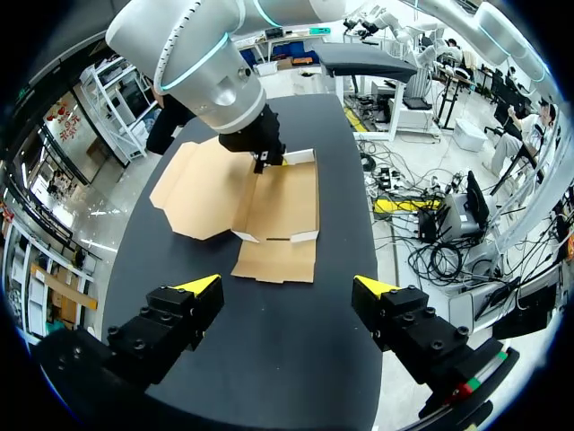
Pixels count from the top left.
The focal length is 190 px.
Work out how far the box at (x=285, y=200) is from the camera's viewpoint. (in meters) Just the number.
0.379
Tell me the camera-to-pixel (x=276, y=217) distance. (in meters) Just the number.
0.361
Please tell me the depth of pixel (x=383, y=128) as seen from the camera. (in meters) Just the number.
1.511
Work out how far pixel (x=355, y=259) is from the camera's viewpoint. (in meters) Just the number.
0.293
